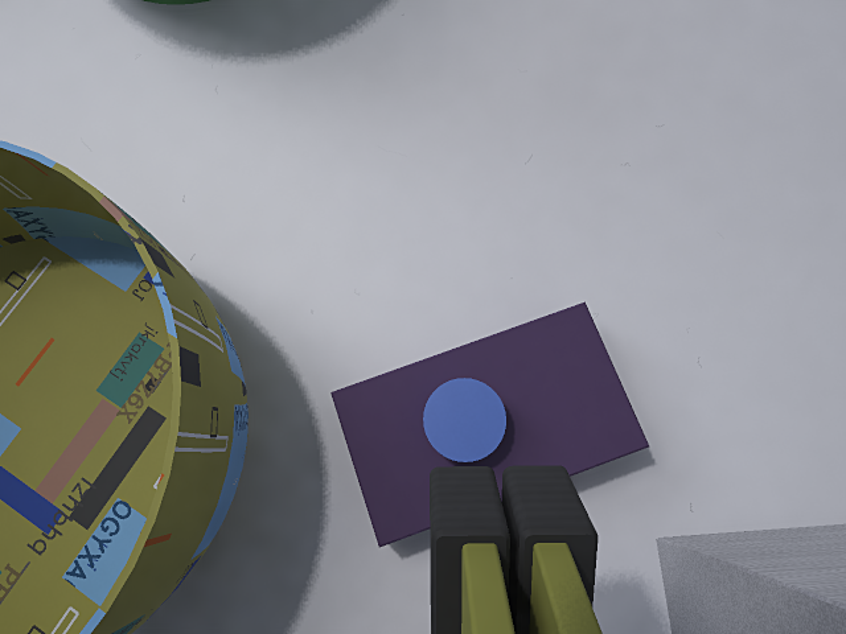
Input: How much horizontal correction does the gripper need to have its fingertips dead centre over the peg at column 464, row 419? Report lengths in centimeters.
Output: 2.0 cm
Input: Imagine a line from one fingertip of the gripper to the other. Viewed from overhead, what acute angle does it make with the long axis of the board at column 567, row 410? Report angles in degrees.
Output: 19 degrees
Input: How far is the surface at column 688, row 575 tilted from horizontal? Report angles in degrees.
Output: 90 degrees
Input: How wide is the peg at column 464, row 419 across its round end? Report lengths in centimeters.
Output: 1.9 cm
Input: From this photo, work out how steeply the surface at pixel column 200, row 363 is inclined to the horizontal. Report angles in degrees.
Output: 89 degrees
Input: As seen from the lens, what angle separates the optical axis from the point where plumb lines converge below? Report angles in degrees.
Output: 14 degrees
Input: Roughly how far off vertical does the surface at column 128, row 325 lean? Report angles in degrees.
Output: 90 degrees
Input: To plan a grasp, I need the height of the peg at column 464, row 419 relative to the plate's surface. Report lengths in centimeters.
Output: 0.7 cm
